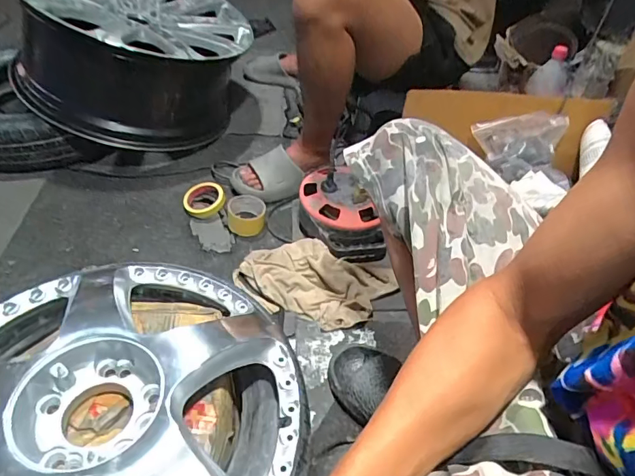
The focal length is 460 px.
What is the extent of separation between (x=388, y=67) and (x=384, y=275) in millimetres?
467

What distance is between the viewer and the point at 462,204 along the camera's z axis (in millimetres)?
479

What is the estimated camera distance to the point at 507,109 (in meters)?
1.021

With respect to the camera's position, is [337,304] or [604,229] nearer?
[604,229]

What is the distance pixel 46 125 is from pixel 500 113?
1045mm

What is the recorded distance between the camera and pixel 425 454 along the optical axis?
0.341 m

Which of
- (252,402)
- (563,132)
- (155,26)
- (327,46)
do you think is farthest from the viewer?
(155,26)

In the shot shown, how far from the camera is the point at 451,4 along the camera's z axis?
0.902 metres

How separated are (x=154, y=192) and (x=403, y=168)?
0.778 meters

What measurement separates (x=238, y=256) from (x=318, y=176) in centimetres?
24.6

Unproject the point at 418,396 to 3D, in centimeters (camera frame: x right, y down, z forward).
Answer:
(7.7, 12.0, 34.5)

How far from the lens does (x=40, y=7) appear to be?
934 millimetres

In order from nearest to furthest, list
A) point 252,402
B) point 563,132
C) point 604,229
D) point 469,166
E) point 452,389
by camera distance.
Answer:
1. point 604,229
2. point 452,389
3. point 469,166
4. point 252,402
5. point 563,132

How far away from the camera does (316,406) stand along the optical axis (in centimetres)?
73.9

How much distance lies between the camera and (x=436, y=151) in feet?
1.729

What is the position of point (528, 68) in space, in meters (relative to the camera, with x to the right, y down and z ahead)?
(0.560, -0.451, 1.213)

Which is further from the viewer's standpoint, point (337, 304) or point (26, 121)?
point (26, 121)

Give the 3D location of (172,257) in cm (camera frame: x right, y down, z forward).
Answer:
(-30.6, 4.1, 96.4)

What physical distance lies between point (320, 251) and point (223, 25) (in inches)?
26.99

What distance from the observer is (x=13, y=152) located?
109.6 cm

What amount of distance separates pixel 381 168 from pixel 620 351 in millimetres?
339

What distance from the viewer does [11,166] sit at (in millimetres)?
1124

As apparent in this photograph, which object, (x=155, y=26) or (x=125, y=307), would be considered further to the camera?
(x=155, y=26)
